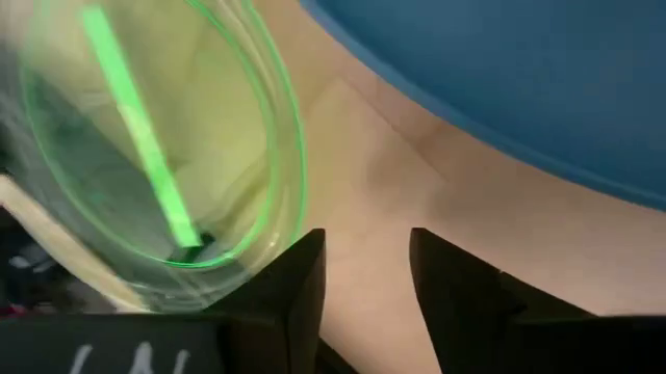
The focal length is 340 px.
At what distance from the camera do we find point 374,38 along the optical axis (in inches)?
3.04

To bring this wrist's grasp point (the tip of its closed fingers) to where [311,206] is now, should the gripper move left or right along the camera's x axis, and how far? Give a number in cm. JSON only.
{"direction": "left", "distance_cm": 1.9}

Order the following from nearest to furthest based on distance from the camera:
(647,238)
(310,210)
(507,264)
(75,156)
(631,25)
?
(631,25), (647,238), (507,264), (310,210), (75,156)

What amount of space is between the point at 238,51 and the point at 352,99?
0.04 meters

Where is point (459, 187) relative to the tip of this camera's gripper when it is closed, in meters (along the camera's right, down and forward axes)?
(0.028, -0.020, -0.007)

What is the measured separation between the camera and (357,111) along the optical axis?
0.10 metres

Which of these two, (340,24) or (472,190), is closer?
(340,24)

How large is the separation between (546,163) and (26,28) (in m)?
0.21

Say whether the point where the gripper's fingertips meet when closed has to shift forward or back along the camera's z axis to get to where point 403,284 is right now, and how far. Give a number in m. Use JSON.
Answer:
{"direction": "forward", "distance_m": 0.024}

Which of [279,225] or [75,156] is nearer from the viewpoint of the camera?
[279,225]

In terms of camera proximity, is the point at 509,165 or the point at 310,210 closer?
the point at 509,165

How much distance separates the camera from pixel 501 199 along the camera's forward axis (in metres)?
0.10

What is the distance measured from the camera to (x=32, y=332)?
0.03 metres

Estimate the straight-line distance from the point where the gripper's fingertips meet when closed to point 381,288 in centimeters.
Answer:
3.8

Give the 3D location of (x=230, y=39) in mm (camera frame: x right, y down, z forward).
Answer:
(-33, -47, 105)

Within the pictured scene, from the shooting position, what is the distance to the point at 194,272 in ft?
0.61

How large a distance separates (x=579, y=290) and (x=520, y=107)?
2.63 inches

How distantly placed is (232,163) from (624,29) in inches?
4.75

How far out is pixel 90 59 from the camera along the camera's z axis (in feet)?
0.47

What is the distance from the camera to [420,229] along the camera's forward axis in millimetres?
106

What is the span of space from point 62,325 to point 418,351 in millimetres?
146

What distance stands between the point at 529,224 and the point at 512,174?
18mm

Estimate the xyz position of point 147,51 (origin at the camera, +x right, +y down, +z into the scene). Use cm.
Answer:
(-7.2, -5.3, 12.8)

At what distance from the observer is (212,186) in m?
0.15

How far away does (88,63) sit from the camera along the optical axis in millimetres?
146

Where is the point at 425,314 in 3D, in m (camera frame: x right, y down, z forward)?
(0.024, 0.034, 0.092)

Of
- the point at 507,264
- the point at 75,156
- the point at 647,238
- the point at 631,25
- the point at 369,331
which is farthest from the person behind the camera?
the point at 75,156
